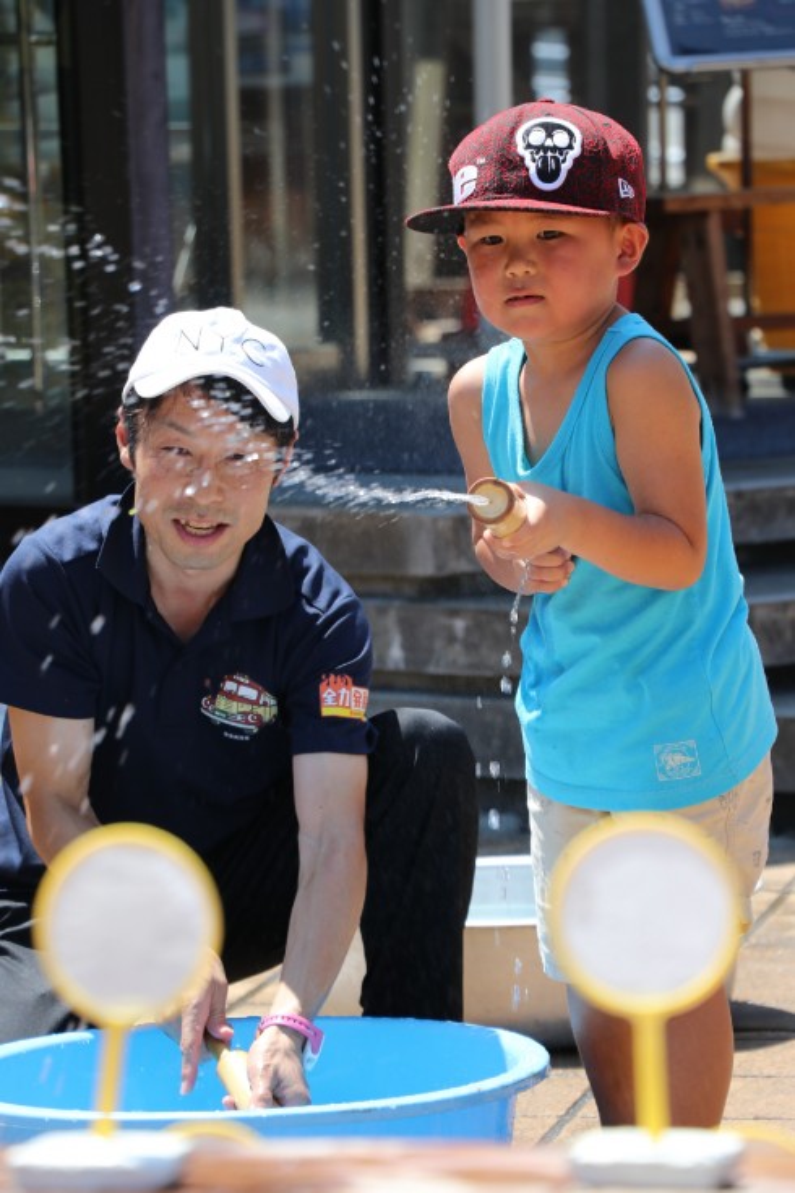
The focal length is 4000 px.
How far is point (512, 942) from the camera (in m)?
6.391
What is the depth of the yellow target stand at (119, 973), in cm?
258.2
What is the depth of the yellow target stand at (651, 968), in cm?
243.4
